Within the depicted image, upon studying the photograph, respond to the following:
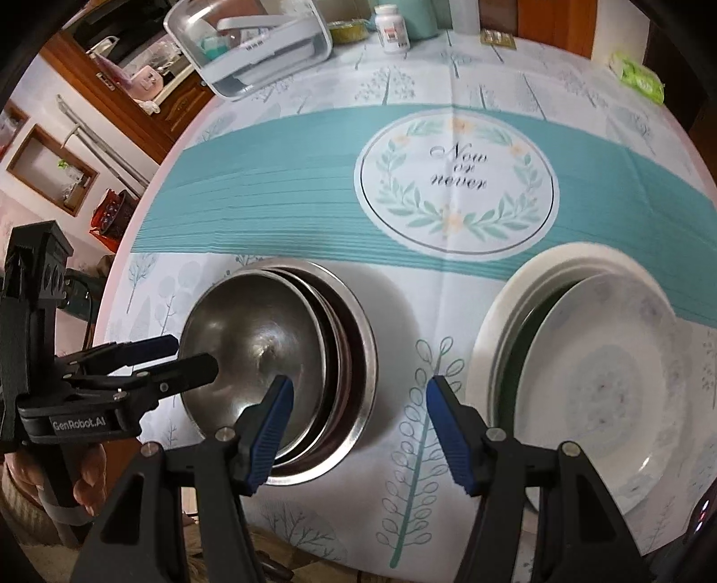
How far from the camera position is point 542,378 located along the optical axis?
0.151 metres

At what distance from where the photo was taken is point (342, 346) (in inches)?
5.55

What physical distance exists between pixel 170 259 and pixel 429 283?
32.0 centimetres

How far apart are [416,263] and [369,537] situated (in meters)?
0.222

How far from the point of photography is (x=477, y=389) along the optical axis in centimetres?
15.7

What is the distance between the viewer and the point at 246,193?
0.287 meters

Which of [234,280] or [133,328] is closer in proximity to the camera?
[234,280]

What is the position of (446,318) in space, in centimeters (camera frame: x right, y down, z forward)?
(6.3, 0.7, 19.2)

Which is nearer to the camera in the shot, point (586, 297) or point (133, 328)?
point (586, 297)

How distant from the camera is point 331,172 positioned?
0.854 feet

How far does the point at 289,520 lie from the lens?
17.5 cm

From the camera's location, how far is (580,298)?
137 millimetres

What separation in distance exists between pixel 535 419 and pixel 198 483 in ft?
0.636

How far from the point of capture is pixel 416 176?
23.3cm

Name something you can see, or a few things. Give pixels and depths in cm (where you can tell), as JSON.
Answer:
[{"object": "clear bin", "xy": [251, 40]}, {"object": "tree-print tablecloth", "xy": [313, 215], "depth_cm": 24.9}]

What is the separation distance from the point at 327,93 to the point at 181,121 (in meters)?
1.263

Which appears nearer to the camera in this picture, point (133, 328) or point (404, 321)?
point (404, 321)

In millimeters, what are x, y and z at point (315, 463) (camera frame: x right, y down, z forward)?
(-25, 86, 135)
